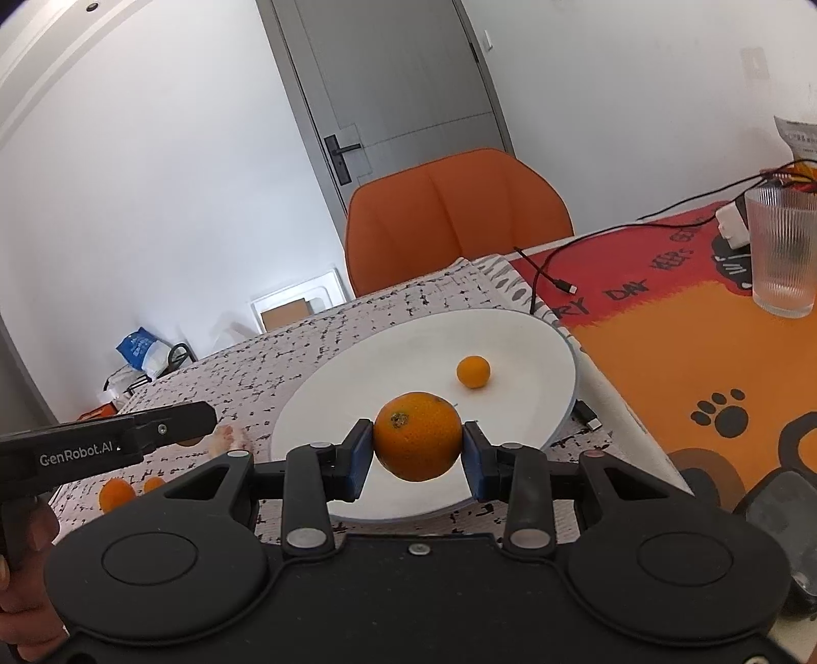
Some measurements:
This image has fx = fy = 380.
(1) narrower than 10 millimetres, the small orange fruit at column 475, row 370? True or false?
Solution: false
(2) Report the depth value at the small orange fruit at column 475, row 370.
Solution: 263 millimetres
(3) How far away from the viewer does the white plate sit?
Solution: 231 millimetres
